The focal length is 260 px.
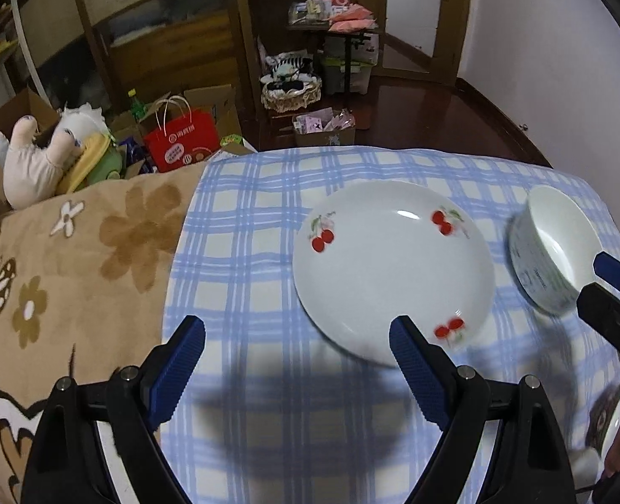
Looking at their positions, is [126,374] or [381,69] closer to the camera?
[126,374]

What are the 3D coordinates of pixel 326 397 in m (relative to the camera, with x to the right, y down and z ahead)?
(0.013, 0.111, 0.177)

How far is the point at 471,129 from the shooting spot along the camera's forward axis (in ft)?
4.024

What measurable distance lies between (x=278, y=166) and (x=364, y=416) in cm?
29.1

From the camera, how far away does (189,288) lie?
0.221 meters

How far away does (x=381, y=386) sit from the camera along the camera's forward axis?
18.1 cm

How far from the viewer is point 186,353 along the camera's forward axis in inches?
3.35

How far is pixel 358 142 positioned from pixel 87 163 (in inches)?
39.94

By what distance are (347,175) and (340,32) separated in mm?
835

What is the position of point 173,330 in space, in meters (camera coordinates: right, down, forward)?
(-0.118, 0.069, 0.198)

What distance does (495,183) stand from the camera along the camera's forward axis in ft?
0.944

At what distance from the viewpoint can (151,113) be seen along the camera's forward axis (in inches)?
26.63

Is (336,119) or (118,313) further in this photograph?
(336,119)

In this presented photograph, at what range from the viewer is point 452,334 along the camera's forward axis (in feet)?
0.611

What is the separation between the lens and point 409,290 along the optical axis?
223mm

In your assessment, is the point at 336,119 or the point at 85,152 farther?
the point at 336,119

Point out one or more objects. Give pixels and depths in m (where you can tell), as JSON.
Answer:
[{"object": "red bag", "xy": [183, 142], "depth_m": 0.717}, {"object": "tan flowered blanket", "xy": [70, 269]}, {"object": "white bowl", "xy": [554, 248]}, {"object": "blue-checked cloth", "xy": [259, 227], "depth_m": 0.263}]

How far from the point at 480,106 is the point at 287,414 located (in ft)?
6.874
